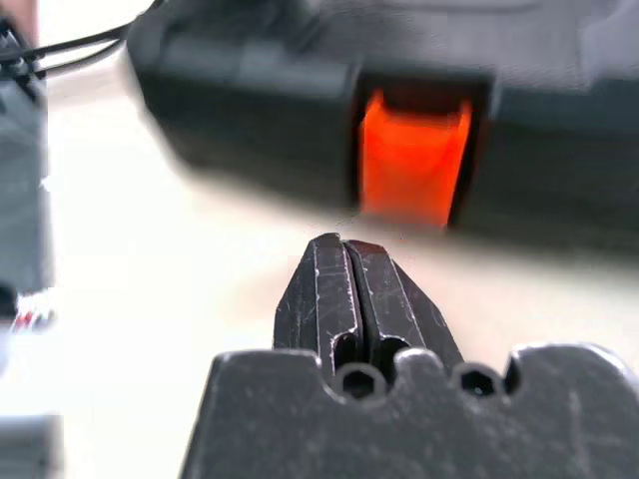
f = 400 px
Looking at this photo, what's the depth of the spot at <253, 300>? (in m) approx. 0.129 m
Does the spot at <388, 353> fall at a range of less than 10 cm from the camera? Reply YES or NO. YES
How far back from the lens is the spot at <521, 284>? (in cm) approx. 11.8 cm
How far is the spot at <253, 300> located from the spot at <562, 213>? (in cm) approx. 9.6 cm
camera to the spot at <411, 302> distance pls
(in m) approx. 0.068 m
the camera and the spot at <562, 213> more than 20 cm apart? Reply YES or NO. NO
